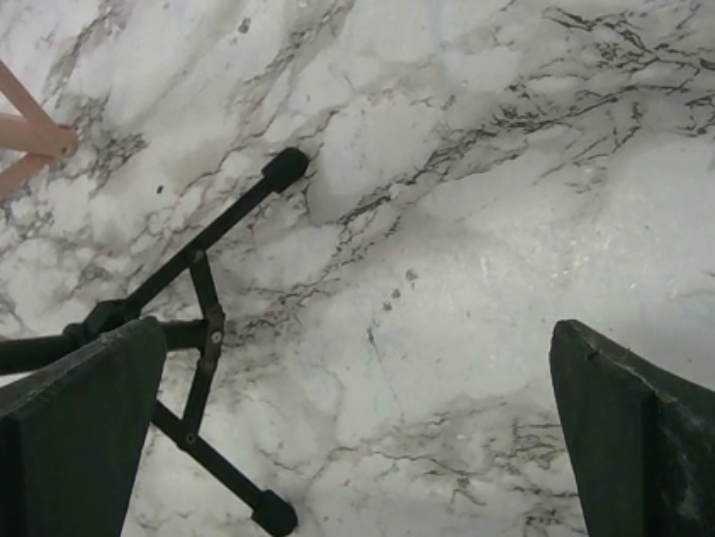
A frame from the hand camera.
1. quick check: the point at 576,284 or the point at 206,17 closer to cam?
In the depth comparison of the point at 576,284 and the point at 206,17, the closer one is the point at 576,284.
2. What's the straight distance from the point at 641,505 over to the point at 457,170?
distance from the point at 641,505 to the point at 457,170 is roughly 0.187 m
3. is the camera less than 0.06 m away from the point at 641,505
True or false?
False
